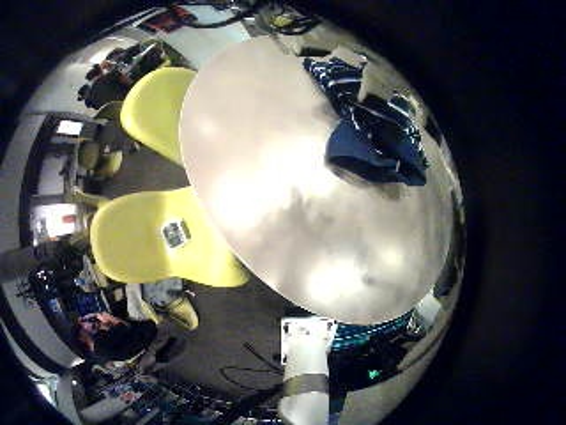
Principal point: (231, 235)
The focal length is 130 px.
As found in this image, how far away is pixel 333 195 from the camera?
0.519 feet

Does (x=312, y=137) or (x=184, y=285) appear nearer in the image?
(x=312, y=137)

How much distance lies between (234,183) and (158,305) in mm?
1265

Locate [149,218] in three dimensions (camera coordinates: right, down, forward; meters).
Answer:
(-0.430, -0.090, 0.637)

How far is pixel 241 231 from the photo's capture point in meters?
0.220

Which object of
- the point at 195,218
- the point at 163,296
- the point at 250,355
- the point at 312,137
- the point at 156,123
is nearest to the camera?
the point at 312,137

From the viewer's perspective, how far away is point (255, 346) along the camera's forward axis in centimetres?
108.1

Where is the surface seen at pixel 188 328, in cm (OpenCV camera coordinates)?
(-45.2, 100.5, 121.0)

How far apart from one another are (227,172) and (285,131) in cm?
12.1

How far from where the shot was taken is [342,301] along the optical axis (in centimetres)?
16.6

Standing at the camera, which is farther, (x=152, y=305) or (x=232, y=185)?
(x=152, y=305)

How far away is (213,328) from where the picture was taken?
4.083 feet

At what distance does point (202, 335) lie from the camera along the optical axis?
132.3 cm

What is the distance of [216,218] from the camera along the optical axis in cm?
23.4

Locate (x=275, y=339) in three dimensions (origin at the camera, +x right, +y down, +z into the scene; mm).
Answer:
(421, 975, 1006)

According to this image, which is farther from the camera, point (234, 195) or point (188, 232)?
point (188, 232)

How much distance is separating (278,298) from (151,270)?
932mm

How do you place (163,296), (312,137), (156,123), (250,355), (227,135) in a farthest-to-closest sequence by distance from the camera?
1. (250,355)
2. (163,296)
3. (156,123)
4. (227,135)
5. (312,137)

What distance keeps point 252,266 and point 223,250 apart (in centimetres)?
37.4

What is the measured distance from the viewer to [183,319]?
47.15 inches

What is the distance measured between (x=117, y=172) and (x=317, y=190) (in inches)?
109.21

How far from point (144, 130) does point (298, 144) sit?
0.434 m

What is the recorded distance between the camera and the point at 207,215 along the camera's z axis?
0.789 ft
